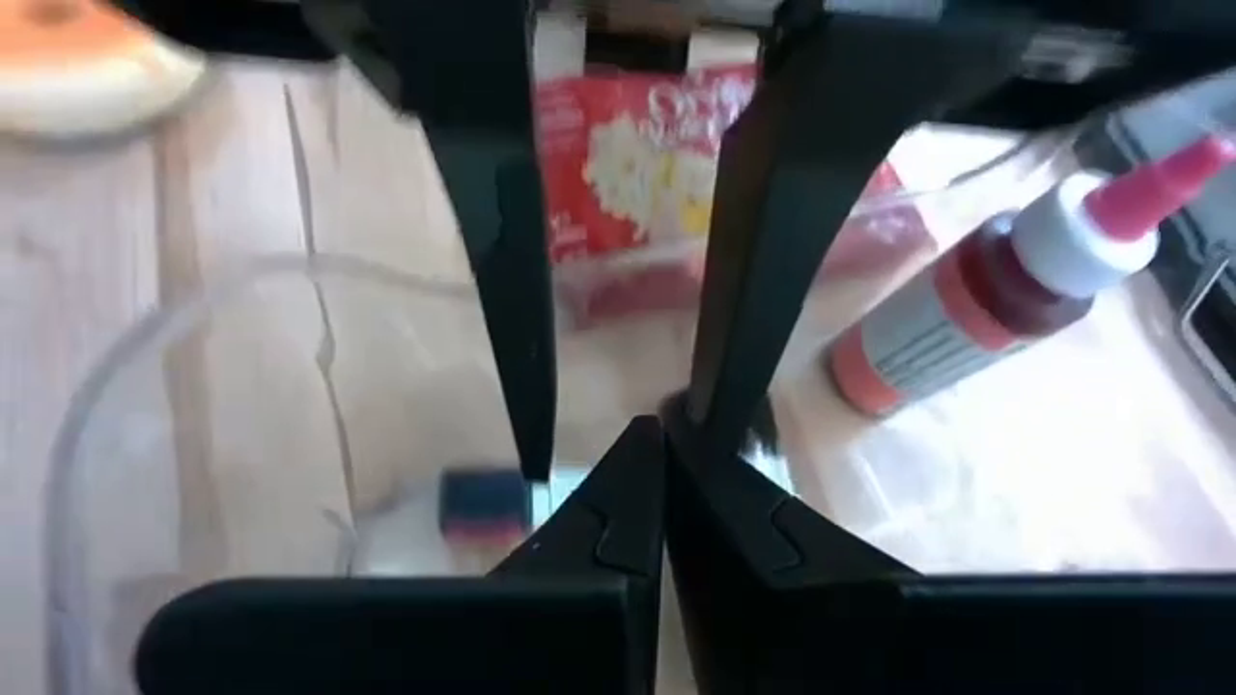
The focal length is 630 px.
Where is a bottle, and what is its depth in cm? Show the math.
Location: (1014, 282)
Endpoints: (1006, 212), (1067, 322)
Size in the image = √((1067 − 1006)² + (322 − 212)²) = 126 px
Physical size ≈ 3.2 cm
Depth = focal length × physical size / size in the image = 630 × 3.2 / 126 = 16.0 cm
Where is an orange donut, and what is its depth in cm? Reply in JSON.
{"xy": [97, 76], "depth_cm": 19.0}
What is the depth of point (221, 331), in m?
0.192
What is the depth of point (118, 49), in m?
0.194
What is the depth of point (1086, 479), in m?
0.237
